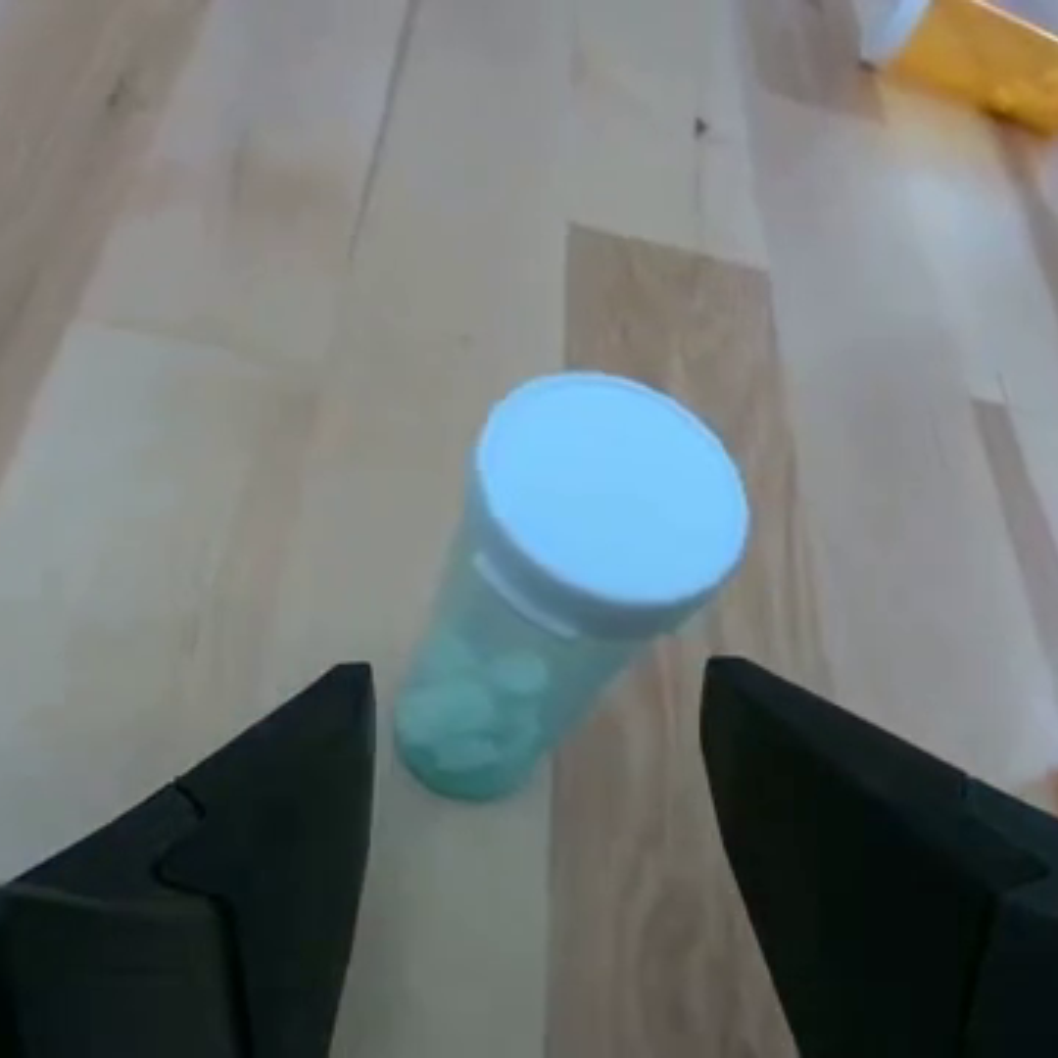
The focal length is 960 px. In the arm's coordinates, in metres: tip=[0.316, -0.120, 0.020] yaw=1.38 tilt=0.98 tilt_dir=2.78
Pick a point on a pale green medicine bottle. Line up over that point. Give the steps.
Pale green medicine bottle: pixel (574, 574)
Going straight down, the gripper lands at: (538, 704)
Offset right in the picture ≈ -0.007 m (measured in the arm's xy plane; from this camera angle, the point appears right of the landing spot)
Offset up in the picture ≈ -0.003 m
Picture right, in the arm's axes = (cos(yaw), sin(yaw)) = (cos(1.38), sin(1.38)) = (0.190, 0.982)
Picture up, in the arm's axes = (-sin(yaw), cos(yaw)) = (-0.982, 0.190)
Move = offset right × picture right + offset up × picture up = -0.007 × (0.190, 0.982) + (-0.003) × (-0.982, 0.190) = (0.002, -0.007) m
Goal = tip + move = (0.316, -0.120) + (0.002, -0.007) = (0.318, -0.127) m
Length of the move = √(0.002² + (-0.007)²) = 0.007 m
Lined up before the move (within 0.02 m)? 0.007 < 0.02, so yes
